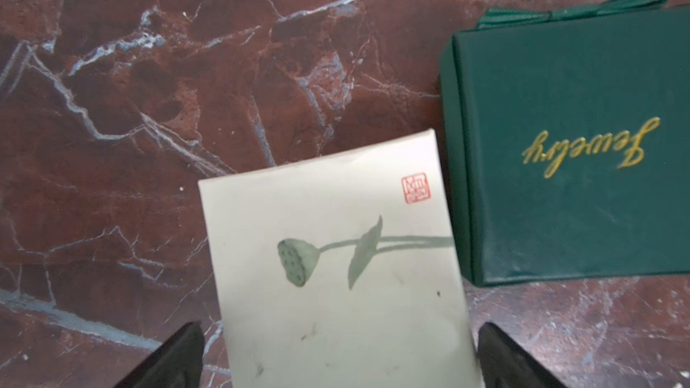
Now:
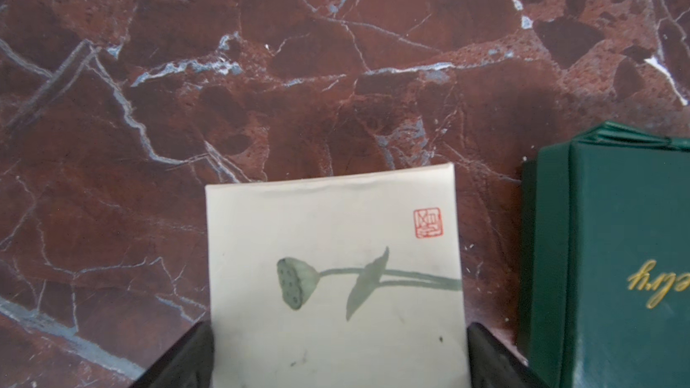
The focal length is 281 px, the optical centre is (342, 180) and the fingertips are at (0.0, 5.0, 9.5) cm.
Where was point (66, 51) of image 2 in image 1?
[7, 54]
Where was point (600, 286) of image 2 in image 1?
[496, 165]
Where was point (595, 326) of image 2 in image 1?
[496, 205]
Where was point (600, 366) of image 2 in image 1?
[505, 242]
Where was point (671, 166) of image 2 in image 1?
[554, 38]
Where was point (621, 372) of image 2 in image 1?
[525, 244]
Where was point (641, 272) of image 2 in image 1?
[535, 145]
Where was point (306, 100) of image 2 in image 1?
[227, 57]
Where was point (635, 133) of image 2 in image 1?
[517, 13]
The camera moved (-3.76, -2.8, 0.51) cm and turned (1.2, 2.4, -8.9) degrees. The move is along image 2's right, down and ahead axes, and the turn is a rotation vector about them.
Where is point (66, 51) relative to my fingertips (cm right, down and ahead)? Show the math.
In image 1: (7, 54)
Lens distortion: small
Without the rotation = (7, 54) rotated by (-1.2, -2.4, 8.9) degrees = (6, 2)
Disparity in x = 6 - 66 = -60 px
Pixels from centre = 6 - 342 = -336 px
Depth = (focal length * move right - pixels from centre * move ahead) / disparity = (281 * (-3.76) - (-336) * 0.51) / (-60) = (-1056.56 - (-171.36)) / (-60) = -885.2 / (-60) = 14.8 cm
Right of the camera ≈ -14.6 cm
Down from the camera ≈ -6.4 cm
From the fingertips = (right, down, depth) - fingertips = (-14.6, -6.4, 14.8) - (0.0, 5.0, 9.5) = (-14.6, -11.4, 5.3) cm
Is that point where the fingertips would close? no
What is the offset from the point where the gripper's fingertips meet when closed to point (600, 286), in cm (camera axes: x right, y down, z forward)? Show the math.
In image 1: (496, 165)
Lens distortion: small
Without the rotation = (496, 165) rotated by (-1.2, -2.4, 8.9) degrees = (481, 194)
Disparity in x = 481 - 600 = -119 px
Pixels from centre = 481 - 342 = 139 px
Depth = (focal length * move right - pixels from centre * move ahead) / disparity = (281 * (-3.76) - 139 * 0.51) / (-119) = (-1056.56 - 70.89) / (-119) = -1127.45 / (-119) = 9.5 cm
Right of the camera ≈ 8.8 cm
Down from the camera ≈ 3.3 cm
From the fingertips = (right, down, depth) - fingertips = (8.8, 3.3, 9.5) - (0.0, 5.0, 9.5) = (8.8, -1.7, 0.0) cm
Is that point where the fingertips would close? no
